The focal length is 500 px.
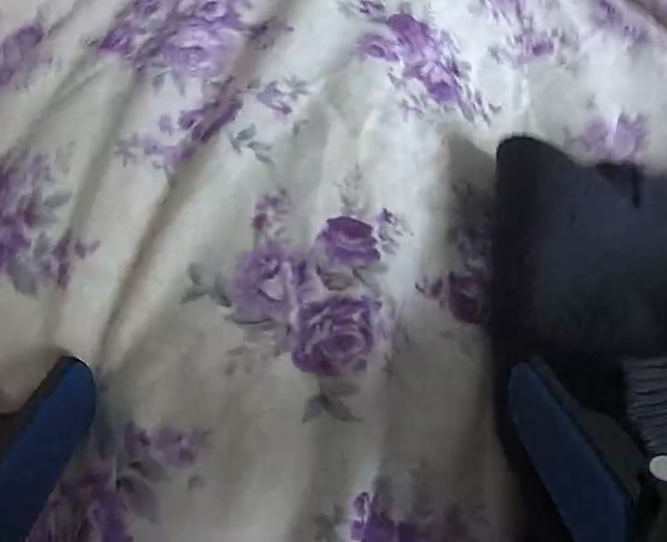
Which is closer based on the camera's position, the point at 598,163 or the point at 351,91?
the point at 351,91

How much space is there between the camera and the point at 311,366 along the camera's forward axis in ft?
0.363

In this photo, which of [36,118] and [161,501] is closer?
[161,501]

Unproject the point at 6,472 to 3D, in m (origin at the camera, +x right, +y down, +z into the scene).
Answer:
(-0.054, 0.036, 0.067)

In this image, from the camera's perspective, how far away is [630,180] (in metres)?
0.153

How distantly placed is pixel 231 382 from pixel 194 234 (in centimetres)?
3.8

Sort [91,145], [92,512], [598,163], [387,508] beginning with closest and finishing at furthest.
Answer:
[92,512], [387,508], [91,145], [598,163]

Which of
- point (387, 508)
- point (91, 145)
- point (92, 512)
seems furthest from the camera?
point (91, 145)

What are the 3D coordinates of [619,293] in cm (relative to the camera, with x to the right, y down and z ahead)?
(8.5, 0.9, 13.2)

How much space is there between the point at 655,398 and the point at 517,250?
0.183 ft

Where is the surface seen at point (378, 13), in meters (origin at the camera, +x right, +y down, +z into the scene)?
(0.018, -0.095, 0.168)

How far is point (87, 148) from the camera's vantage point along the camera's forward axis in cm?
12.7

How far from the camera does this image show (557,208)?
13.6 centimetres

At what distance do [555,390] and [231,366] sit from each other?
6.9 cm

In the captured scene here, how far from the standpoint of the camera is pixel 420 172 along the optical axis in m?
0.144

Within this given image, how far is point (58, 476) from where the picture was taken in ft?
0.265

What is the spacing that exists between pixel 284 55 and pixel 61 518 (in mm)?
146

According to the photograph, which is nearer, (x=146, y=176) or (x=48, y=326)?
(x=48, y=326)

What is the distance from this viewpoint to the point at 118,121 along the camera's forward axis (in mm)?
133

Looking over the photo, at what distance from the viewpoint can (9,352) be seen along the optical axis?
0.313 feet

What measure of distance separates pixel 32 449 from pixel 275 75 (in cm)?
12.4

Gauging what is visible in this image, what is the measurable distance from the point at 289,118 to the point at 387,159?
0.031 meters

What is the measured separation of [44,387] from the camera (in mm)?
85
